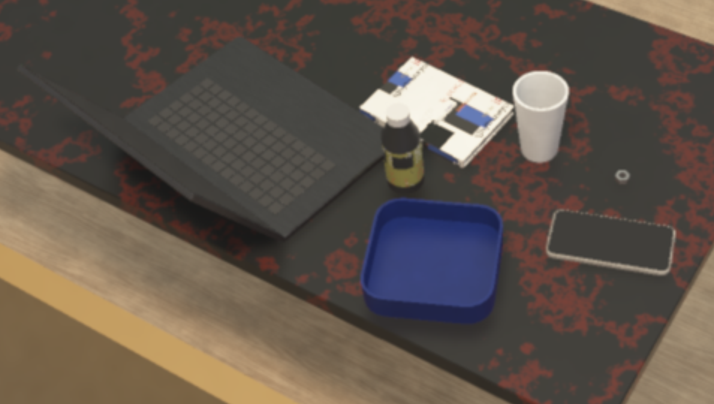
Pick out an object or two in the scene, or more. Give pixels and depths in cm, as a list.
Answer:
- phone (611,243): 140.2 cm
- tray (433,261): 142.2 cm
- book (442,109): 157.1 cm
- laptop (243,138): 157.8 cm

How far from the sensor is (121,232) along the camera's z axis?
238.9 centimetres

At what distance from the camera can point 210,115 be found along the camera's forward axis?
161.3cm

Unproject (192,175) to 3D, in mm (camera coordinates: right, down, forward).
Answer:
(-208, -33, 1463)

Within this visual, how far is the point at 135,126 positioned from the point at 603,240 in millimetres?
671

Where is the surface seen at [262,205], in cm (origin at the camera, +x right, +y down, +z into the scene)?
(-12.3, 0.5, 149.9)

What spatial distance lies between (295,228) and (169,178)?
0.720 ft

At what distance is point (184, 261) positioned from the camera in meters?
2.323

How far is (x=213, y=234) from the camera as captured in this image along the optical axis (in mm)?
1493

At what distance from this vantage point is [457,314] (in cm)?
134.8

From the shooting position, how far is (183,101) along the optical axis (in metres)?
1.637

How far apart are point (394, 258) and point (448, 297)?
0.092 m

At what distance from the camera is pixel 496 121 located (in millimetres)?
1546

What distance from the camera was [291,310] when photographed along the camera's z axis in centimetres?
221.6

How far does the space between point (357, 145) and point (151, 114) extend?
30.2 cm
